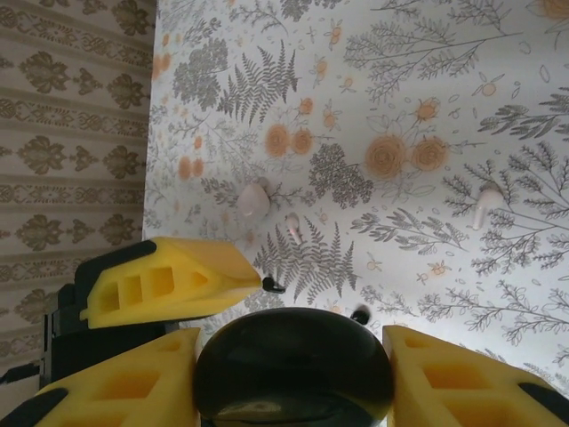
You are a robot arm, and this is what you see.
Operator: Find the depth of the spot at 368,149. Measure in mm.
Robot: 337
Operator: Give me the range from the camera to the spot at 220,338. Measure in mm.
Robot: 80
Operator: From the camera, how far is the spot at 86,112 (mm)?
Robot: 650
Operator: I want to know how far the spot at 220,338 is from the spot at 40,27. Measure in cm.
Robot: 72.6
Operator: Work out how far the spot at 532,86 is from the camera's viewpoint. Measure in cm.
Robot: 24.5
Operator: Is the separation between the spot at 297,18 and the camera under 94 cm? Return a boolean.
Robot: True
